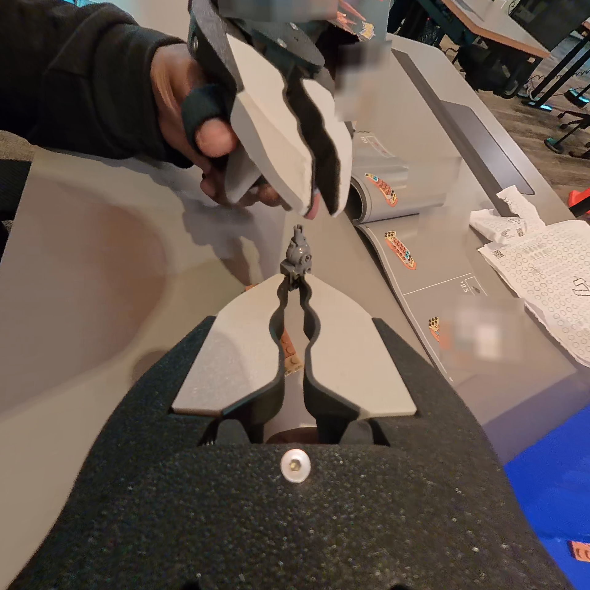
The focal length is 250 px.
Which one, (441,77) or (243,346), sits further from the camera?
(441,77)

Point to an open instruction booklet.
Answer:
[447, 287]

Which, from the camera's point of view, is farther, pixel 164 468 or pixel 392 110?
pixel 392 110

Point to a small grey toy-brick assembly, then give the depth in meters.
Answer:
[298,255], 0.127 meters

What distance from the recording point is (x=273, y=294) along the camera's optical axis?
108mm

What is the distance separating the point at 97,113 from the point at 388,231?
276mm

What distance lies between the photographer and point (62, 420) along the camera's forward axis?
0.15 metres

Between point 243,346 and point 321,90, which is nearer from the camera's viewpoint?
point 243,346

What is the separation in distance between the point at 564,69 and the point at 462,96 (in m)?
5.77

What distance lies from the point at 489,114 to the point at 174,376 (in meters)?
0.79

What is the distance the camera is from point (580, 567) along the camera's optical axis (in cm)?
18.4

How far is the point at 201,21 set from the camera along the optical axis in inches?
4.31

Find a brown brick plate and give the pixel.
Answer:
(289,351)

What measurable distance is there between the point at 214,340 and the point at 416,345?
0.21m

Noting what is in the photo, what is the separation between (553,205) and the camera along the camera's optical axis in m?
0.44

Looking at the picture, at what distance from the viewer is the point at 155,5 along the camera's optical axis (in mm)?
383

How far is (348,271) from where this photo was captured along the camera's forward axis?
0.833ft

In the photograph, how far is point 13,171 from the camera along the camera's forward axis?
317 mm

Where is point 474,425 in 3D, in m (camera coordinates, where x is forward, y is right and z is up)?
(0.061, 0.044, -0.032)

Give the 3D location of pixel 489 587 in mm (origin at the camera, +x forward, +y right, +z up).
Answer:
(37, 29, -44)
